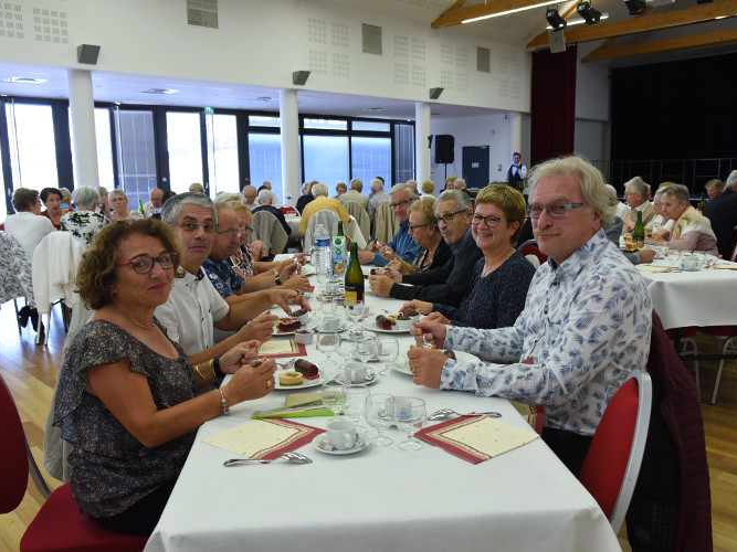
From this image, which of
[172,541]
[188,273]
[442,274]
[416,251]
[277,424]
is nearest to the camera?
[172,541]

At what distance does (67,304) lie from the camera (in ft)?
17.5

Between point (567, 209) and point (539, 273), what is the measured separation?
46 cm

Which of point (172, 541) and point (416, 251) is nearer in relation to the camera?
point (172, 541)

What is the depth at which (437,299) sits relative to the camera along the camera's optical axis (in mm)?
3157

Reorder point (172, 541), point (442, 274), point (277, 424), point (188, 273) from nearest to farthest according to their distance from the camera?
point (172, 541) < point (277, 424) < point (188, 273) < point (442, 274)

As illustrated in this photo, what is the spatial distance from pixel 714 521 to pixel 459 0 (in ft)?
36.8

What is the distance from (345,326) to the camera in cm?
249

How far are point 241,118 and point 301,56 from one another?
12.3 ft

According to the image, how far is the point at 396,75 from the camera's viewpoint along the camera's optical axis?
11735mm

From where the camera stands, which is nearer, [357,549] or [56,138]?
[357,549]

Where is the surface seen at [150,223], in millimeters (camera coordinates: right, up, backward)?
(-678, 164, -1825)

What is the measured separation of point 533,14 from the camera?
13307 mm

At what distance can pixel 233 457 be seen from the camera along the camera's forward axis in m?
1.35

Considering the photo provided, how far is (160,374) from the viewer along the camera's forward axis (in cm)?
168

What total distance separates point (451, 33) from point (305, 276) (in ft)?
34.8

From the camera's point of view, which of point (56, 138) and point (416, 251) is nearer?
point (416, 251)

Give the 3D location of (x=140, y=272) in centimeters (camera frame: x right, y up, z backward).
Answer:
(-67, 1, -171)

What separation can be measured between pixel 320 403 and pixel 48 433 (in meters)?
0.91

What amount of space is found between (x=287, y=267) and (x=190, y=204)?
1257 mm

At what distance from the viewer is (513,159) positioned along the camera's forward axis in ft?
47.1

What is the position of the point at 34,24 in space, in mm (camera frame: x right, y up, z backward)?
(-4217, 3178, -7425)

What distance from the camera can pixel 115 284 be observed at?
1.69 meters
